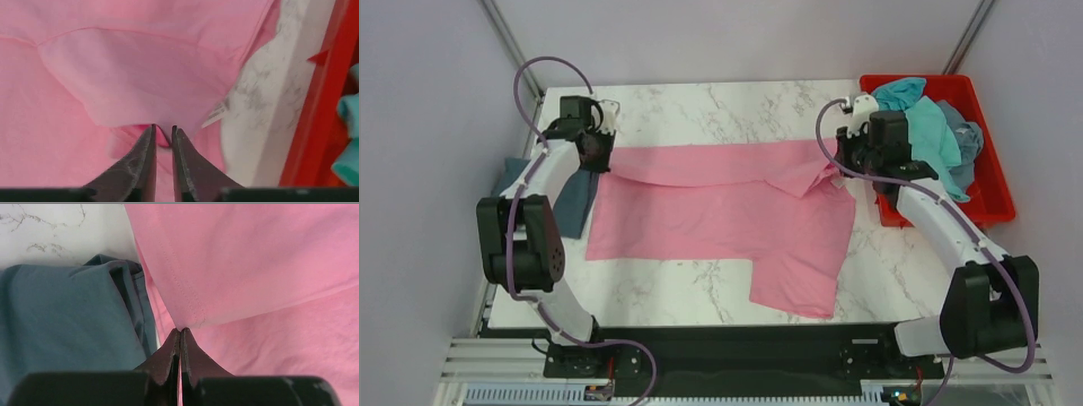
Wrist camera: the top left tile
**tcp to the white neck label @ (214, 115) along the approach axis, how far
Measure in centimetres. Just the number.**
9.9

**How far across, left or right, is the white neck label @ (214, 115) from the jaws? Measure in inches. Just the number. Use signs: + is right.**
2.0

